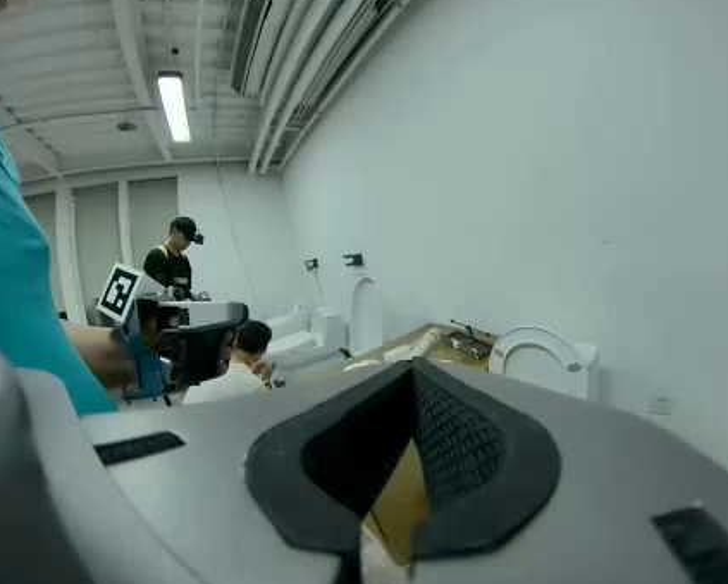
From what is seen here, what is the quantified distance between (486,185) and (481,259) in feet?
1.16

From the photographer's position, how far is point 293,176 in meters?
3.28

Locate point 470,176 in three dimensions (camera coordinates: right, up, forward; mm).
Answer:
(487, 523, 1039)

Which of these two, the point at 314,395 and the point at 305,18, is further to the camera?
the point at 305,18

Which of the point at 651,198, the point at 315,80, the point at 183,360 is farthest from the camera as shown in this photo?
the point at 315,80

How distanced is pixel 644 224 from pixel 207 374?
1107 mm

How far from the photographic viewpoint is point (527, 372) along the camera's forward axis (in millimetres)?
819

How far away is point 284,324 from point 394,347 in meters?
1.77

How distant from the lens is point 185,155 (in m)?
3.14

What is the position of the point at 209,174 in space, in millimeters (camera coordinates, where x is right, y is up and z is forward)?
(-2465, 1666, 3542)

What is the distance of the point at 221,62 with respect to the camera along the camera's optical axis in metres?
1.62

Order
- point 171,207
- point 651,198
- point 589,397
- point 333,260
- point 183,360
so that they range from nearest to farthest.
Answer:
point 183,360
point 651,198
point 589,397
point 333,260
point 171,207

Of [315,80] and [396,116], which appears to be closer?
[396,116]

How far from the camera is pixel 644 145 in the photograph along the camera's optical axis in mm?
412

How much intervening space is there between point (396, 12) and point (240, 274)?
3.70 m

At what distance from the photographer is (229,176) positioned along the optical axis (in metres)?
3.66

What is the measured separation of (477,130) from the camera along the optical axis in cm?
92.1

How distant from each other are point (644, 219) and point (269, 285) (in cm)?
413.0

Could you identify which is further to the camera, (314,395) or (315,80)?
(315,80)

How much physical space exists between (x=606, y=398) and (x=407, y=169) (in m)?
1.53

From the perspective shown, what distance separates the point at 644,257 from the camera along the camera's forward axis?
0.53 metres

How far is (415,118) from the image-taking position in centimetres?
121.7

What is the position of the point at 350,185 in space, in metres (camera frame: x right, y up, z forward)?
(-0.134, 0.877, 2.043)
